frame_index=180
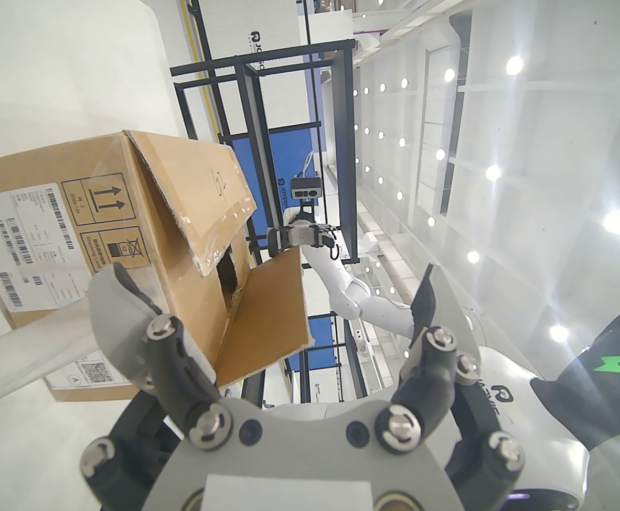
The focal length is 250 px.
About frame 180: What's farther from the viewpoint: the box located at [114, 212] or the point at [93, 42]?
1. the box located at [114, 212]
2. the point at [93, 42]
2.
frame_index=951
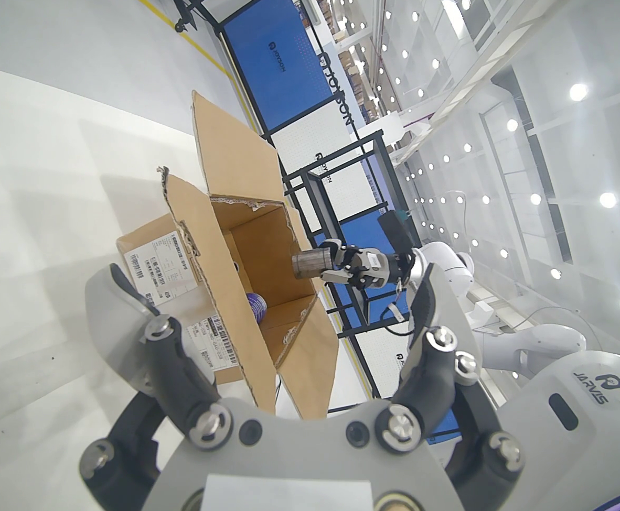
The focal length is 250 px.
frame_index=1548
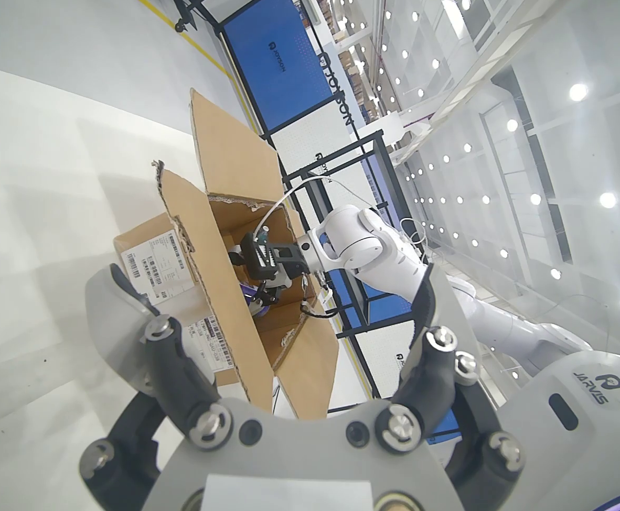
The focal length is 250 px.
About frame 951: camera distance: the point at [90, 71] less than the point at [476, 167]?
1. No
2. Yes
2.
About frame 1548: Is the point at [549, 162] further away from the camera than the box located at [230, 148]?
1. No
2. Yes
2.
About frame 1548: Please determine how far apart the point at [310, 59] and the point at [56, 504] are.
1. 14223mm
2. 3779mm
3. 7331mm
2.
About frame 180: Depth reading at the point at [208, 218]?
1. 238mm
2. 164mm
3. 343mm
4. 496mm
1.
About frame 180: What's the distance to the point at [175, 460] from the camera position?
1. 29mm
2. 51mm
2.
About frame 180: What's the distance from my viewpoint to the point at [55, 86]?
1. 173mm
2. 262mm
2.
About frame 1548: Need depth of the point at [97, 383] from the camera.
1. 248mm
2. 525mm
1.
